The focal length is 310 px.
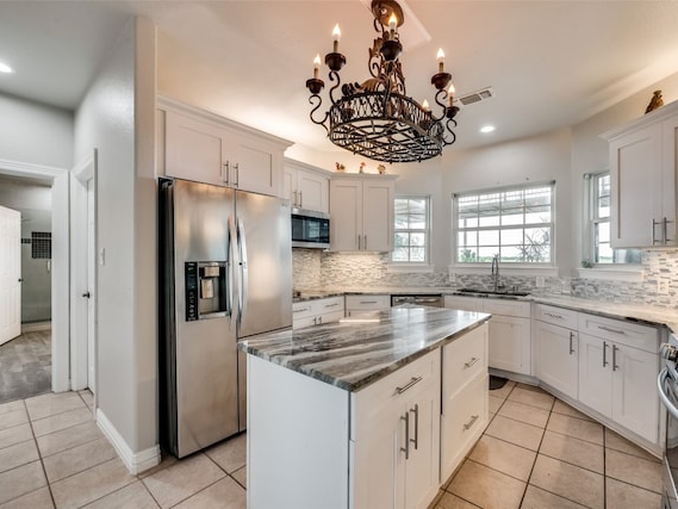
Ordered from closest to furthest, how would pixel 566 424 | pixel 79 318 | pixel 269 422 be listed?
pixel 269 422 → pixel 566 424 → pixel 79 318

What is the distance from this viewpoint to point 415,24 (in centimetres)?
187

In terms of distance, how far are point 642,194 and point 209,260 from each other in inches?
129

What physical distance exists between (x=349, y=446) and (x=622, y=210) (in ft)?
9.52

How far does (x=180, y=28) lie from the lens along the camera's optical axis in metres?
2.09

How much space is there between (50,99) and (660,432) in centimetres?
550

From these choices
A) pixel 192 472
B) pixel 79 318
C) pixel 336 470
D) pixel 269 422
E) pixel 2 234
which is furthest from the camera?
pixel 2 234

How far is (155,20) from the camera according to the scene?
2026mm

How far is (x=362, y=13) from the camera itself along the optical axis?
1865 mm

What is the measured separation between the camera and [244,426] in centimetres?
238

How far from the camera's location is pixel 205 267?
2.16 metres

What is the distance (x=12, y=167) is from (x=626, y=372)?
17.3 feet

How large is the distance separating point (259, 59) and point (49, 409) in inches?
136

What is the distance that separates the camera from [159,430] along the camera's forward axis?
211 centimetres

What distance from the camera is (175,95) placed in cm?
283

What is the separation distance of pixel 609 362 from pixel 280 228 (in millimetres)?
2790

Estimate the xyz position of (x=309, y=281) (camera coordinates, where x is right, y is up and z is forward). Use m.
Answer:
(-0.39, -0.37, 4.22)

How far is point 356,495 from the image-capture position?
108 centimetres

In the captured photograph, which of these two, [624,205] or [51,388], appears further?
[51,388]

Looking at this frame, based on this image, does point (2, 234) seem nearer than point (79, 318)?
No

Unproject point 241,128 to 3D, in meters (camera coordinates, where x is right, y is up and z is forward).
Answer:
(-0.81, 1.05, 2.63)

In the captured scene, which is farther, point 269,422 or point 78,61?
point 78,61

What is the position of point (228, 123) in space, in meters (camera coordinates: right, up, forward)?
(-0.89, 1.06, 2.55)
